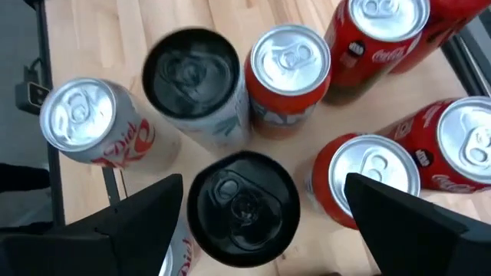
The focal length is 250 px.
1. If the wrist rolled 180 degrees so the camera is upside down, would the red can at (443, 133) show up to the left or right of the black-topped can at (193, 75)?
left
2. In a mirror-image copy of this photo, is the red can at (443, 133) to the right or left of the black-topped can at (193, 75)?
left
